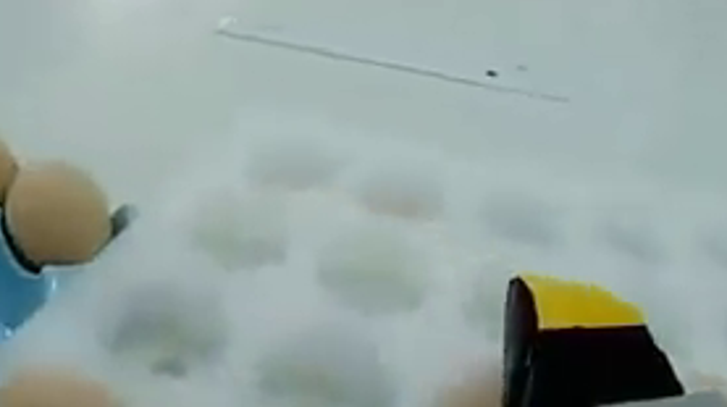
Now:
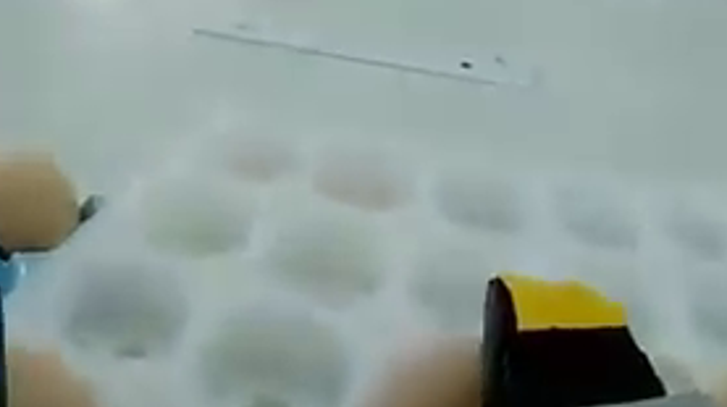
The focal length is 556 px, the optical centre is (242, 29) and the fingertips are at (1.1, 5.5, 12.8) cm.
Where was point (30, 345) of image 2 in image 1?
[64, 362]
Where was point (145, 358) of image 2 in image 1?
[184, 375]
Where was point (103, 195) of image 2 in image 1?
[135, 205]
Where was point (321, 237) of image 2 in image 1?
[359, 250]
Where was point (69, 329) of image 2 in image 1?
[105, 346]
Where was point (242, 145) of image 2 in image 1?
[274, 153]
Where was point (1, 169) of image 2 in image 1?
[27, 177]
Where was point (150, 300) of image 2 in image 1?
[187, 315]
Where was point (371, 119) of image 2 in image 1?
[398, 126]
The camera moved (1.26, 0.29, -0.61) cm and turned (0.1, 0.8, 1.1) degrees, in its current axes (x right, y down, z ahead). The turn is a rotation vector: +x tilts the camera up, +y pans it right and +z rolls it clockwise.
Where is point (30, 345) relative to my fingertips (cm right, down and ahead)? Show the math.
In image 1: (64, 362)
Lens distortion: too large to triangulate
Estimated depth ~ 14.2 cm
Right of the camera ~ -6.5 cm
Down from the camera ~ 9.7 cm
Offset = (right, down, depth) - fingertips = (-6.5, 9.7, 14.2) - (1.1, 5.5, 12.8) = (-7.6, 4.2, 1.4) cm
Between the fingers? no
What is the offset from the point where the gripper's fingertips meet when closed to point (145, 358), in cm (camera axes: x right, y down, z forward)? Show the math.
In image 1: (184, 375)
Lens distortion: too large to triangulate
Estimated depth ~ 14.2 cm
Right of the camera ~ -2.9 cm
Down from the camera ~ 9.7 cm
Offset = (right, down, depth) - fingertips = (-2.9, 9.7, 14.2) - (1.1, 5.5, 12.8) = (-4.0, 4.2, 1.4) cm
Between the fingers? no
